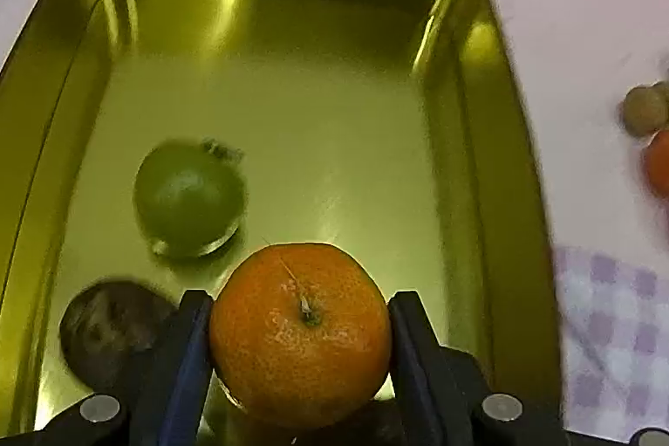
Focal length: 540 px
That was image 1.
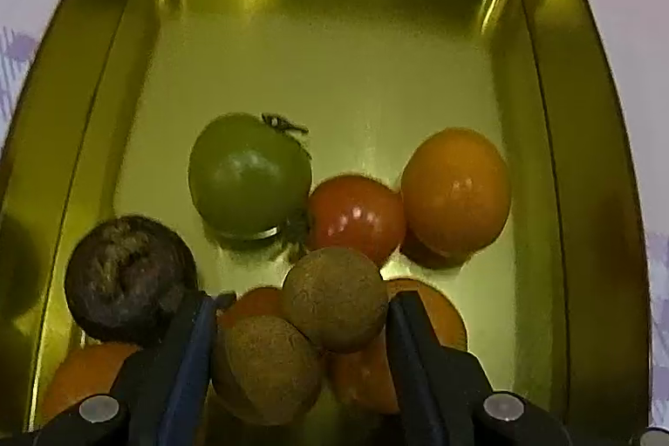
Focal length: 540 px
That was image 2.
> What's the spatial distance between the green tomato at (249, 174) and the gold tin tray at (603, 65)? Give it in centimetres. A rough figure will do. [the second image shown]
My estimate is 12 cm.
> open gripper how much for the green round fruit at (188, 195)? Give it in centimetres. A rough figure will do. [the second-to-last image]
I'd estimate 4 cm.
